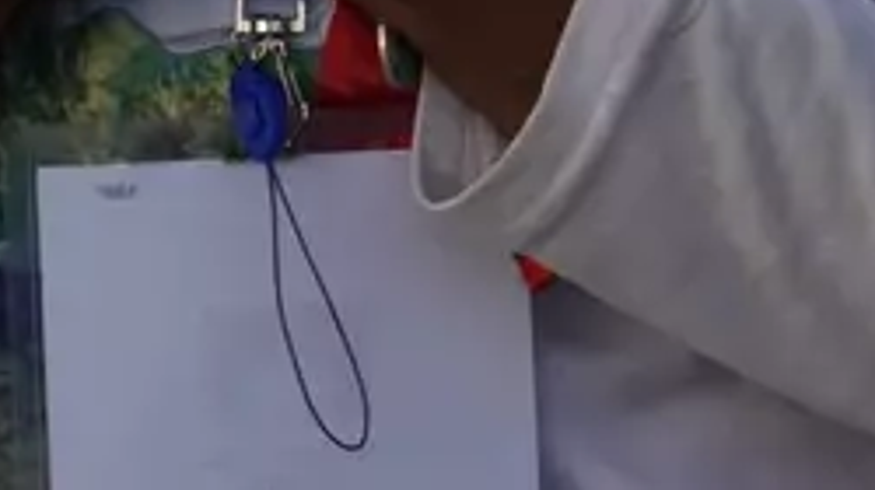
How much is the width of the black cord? Around 1.2 centimeters
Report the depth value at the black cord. Around 107.0 centimeters
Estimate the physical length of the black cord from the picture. Around 6.0 centimeters
